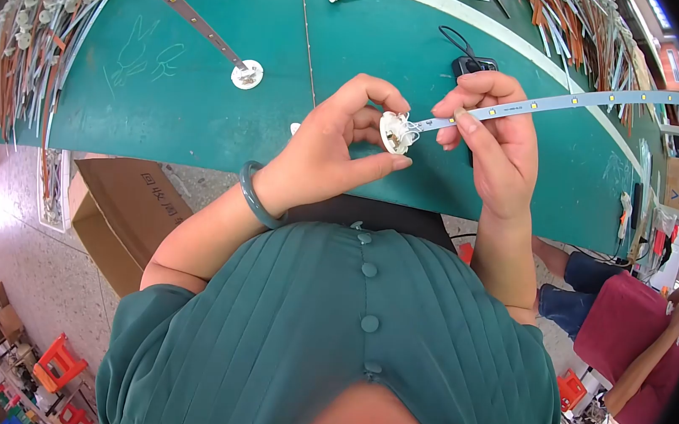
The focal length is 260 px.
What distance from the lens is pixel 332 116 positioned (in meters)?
0.183

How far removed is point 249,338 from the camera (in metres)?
0.149

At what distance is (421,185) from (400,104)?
16.2 centimetres

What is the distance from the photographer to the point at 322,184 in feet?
0.644

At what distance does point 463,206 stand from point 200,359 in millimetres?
348

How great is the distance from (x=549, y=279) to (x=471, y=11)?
170.3cm

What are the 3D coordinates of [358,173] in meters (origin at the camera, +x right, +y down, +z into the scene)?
(0.015, -0.030, 0.200)

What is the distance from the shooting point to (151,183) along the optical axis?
81.1 cm

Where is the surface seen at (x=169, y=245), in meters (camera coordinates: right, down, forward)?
(-0.192, 0.039, 0.247)

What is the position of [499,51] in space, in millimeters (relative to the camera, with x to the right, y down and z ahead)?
(260, -250, 294)

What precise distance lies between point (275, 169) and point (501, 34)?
1.367 feet

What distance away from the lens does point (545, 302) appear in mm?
739

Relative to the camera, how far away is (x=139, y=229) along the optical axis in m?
0.600

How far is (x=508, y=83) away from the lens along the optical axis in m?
0.133

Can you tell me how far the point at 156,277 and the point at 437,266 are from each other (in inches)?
11.34

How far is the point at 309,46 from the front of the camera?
268 millimetres

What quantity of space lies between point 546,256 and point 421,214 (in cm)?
119.1

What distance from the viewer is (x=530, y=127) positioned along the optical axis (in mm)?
143
